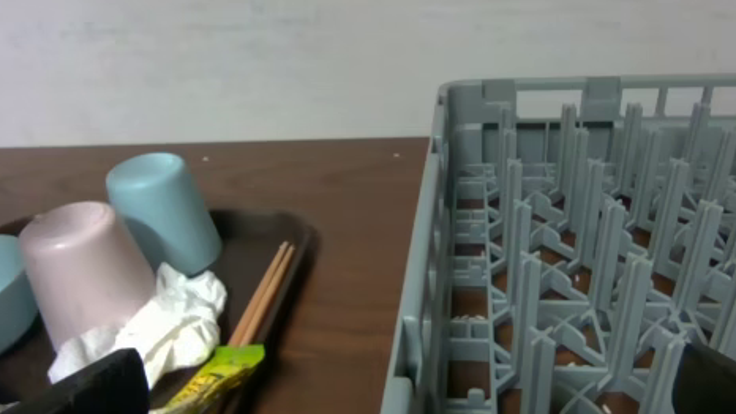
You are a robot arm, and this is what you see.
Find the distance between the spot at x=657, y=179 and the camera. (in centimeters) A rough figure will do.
43 centimeters.
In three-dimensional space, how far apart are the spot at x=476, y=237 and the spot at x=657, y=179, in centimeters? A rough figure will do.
18 centimeters.
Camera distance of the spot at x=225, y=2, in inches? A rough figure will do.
22 inches.
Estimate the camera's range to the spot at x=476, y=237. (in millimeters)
397 millimeters.
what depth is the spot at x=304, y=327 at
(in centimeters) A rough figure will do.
35 centimeters.
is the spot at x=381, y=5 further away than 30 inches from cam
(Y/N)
N.
